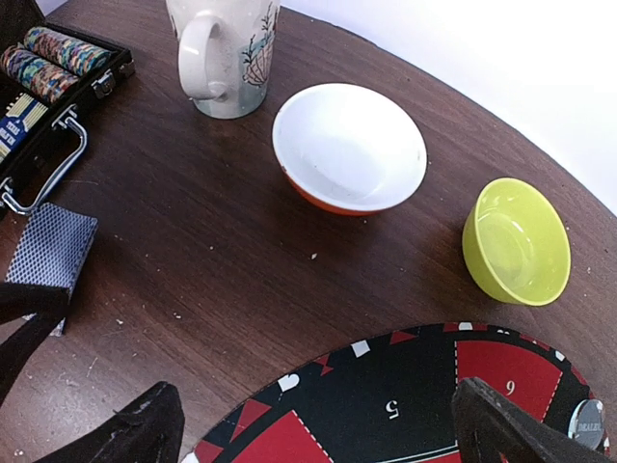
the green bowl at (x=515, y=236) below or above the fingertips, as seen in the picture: above
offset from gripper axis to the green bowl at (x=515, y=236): right by 19.2 centimetres, down by 2.8 centimetres
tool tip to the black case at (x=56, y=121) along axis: 19.1 centimetres
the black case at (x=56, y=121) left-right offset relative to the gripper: left by 24.4 centimetres
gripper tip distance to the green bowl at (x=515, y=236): 26.8 centimetres
